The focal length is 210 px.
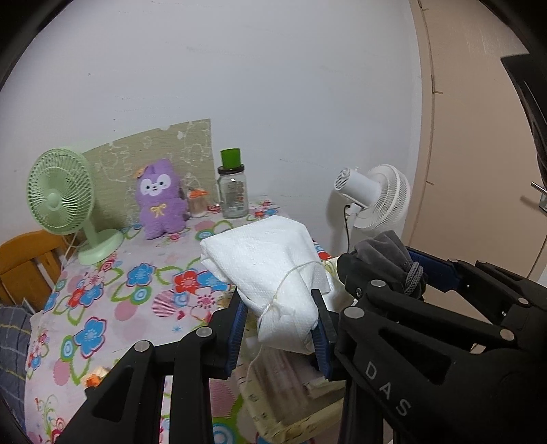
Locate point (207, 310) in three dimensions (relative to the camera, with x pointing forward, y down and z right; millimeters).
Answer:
(311, 115, -109)

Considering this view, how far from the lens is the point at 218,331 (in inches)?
3.13

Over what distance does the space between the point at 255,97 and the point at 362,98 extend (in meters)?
0.463

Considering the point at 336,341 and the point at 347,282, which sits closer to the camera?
the point at 336,341

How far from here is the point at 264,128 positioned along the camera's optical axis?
2.039 feet

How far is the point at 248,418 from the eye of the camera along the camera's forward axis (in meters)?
0.169

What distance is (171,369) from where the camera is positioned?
0.062m

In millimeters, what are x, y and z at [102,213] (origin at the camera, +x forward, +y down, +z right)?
(519, -82, -572)

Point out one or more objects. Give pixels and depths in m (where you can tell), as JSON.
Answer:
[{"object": "flowered tablecloth", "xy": [113, 294], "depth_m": 0.324}, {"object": "purple plush toy", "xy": [159, 202], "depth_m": 0.486}, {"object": "grey pouch", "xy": [386, 253], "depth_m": 0.118}, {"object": "white drawstring pouch", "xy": [270, 263], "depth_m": 0.103}, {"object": "green desk fan", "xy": [65, 205]}, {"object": "small jar", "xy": [198, 202], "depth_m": 0.572}]

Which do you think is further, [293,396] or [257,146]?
[257,146]

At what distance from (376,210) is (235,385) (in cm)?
67.9

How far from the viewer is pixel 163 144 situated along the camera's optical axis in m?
0.520

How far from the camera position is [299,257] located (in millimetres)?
114

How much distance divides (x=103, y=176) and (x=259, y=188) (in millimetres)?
541

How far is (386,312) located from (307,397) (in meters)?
0.174

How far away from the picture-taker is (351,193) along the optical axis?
68.6cm

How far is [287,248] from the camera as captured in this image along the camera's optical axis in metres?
0.112

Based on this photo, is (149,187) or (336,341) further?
(149,187)
